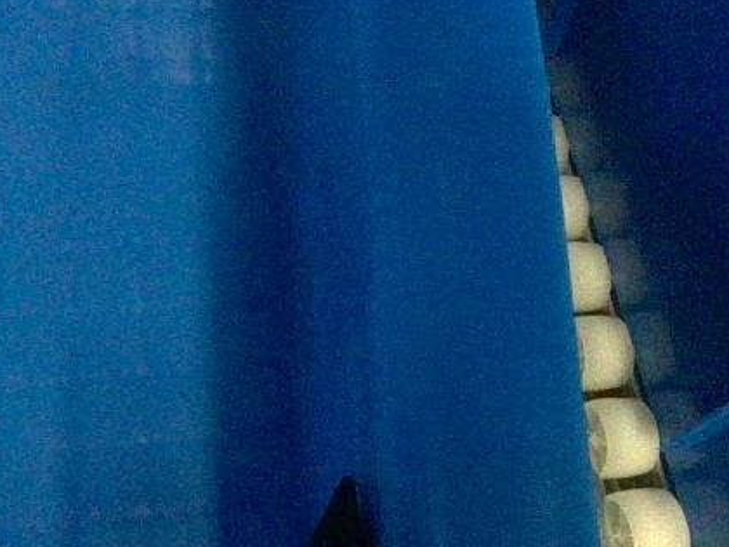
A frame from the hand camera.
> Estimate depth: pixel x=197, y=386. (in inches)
About 8.1 in
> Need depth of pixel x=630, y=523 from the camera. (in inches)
About 9.0 in
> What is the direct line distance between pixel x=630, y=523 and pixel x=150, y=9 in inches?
About 9.5 in
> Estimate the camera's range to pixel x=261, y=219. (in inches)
About 8.7 in
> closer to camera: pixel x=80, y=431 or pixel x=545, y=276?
Pixel x=545, y=276
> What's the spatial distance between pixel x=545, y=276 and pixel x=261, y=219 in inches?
About 6.4 in
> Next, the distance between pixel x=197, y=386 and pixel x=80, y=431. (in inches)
About 1.4 in
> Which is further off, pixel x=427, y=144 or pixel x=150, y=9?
Pixel x=150, y=9
